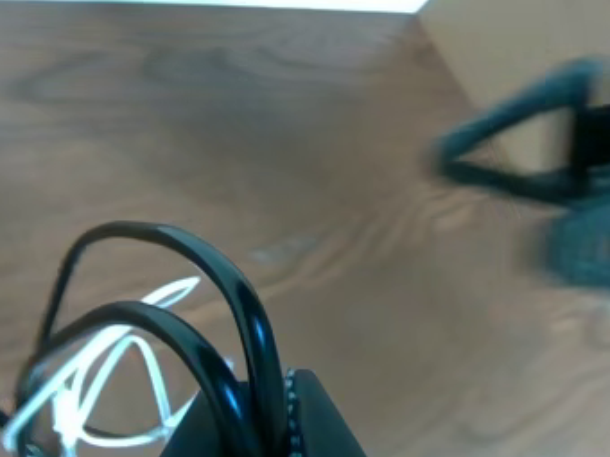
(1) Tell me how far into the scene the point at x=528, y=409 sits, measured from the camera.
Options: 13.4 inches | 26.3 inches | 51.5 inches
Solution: 26.3 inches
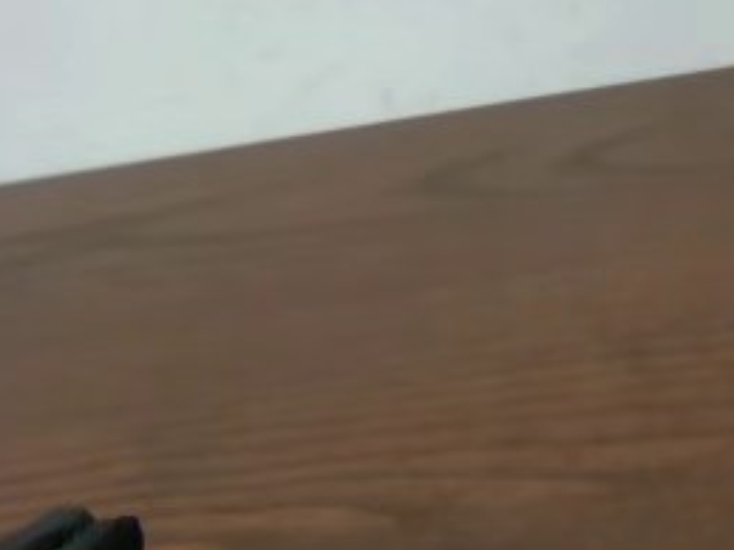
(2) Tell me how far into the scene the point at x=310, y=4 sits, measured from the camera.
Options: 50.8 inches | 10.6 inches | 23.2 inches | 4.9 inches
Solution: 23.2 inches
